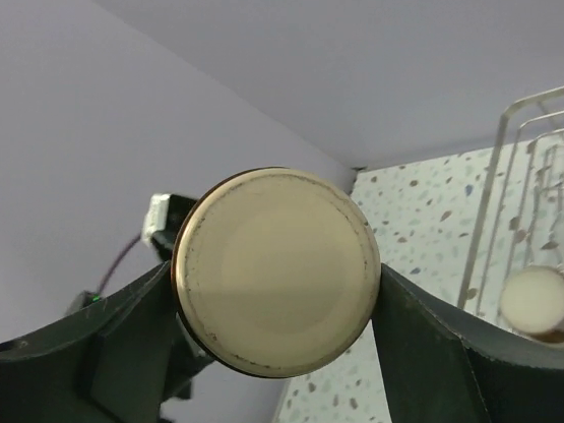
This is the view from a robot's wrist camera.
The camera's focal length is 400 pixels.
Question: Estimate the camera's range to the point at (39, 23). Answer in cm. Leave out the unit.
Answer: 64.8

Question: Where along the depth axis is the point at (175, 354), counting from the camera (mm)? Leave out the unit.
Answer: 315

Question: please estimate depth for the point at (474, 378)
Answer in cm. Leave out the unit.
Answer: 6.6

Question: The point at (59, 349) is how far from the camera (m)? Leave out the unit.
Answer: 0.070

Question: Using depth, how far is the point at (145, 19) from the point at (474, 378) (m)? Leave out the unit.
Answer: 0.768

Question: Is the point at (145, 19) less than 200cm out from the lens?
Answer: Yep

